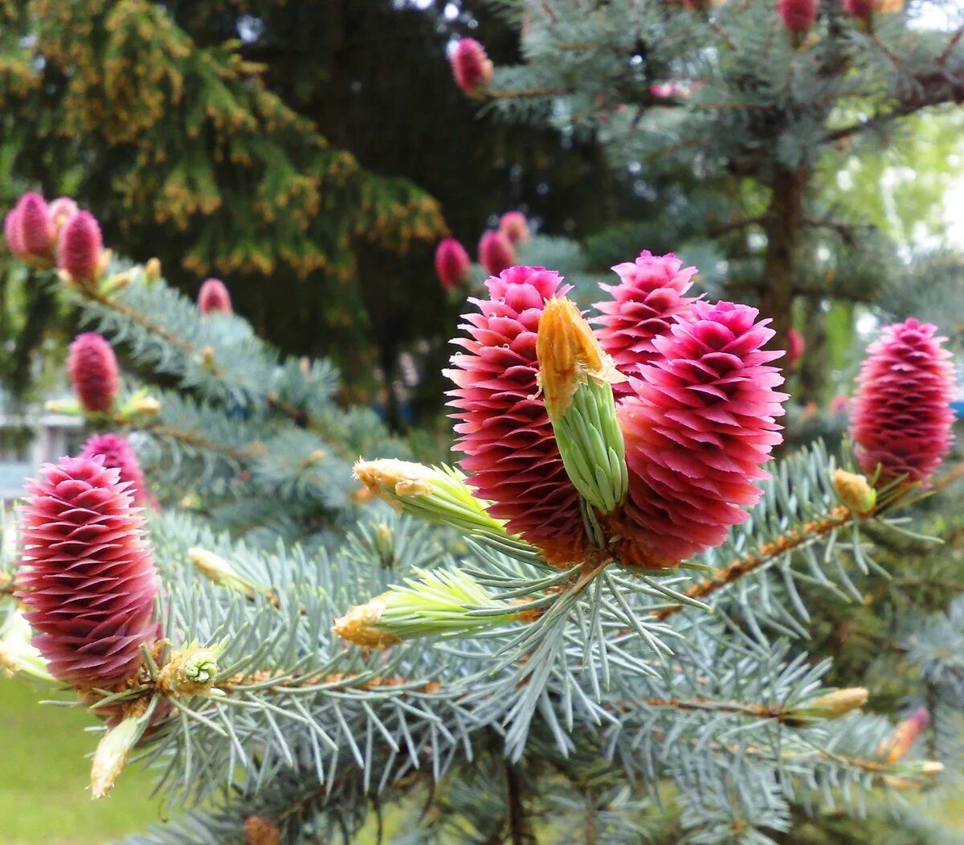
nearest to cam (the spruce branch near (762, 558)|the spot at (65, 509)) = The spot at (65, 509).
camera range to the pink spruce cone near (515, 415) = 20.5 cm.
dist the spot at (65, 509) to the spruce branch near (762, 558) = 17.4 cm.
